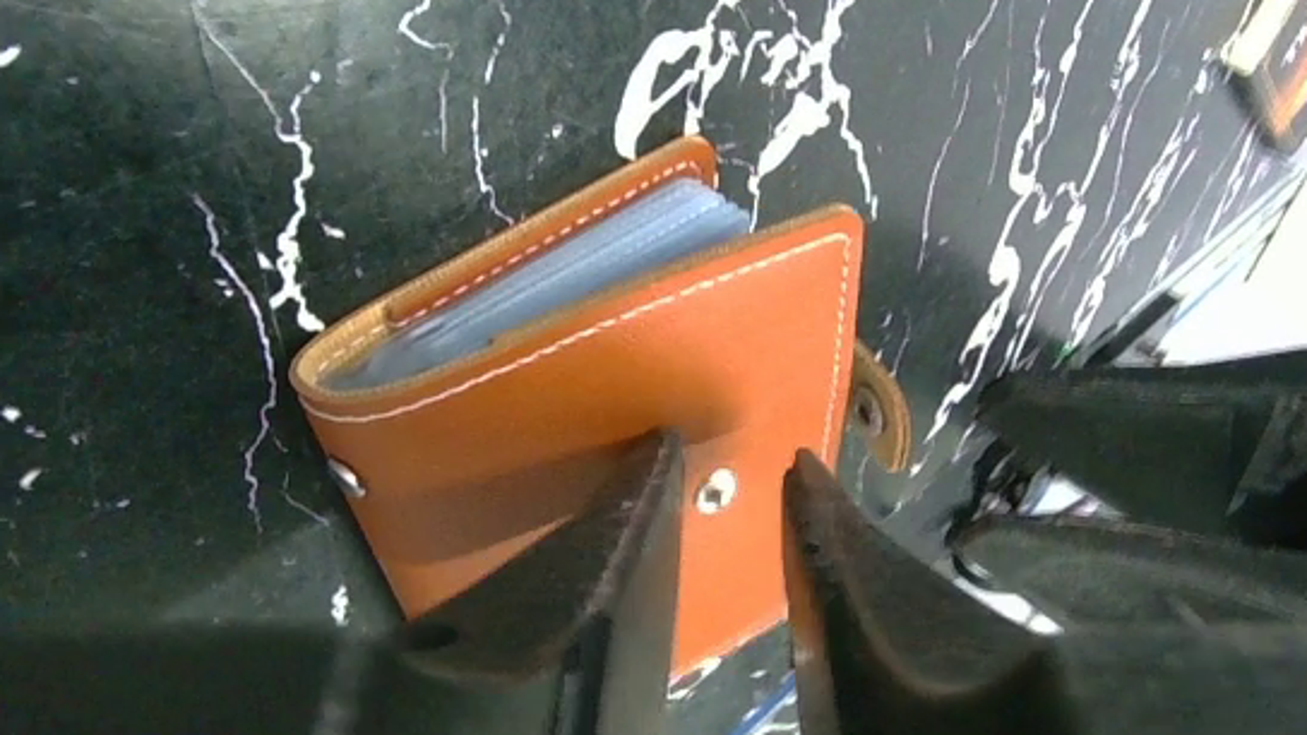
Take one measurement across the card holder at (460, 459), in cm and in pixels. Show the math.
True size ~ 8.0 cm
Opposite edges: (383, 566), (853, 314)
Size in the image = sqrt((853 - 383)**2 + (566 - 314)**2) = 533 px
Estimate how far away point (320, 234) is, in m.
0.111
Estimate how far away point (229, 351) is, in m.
0.110
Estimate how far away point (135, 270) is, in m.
0.097
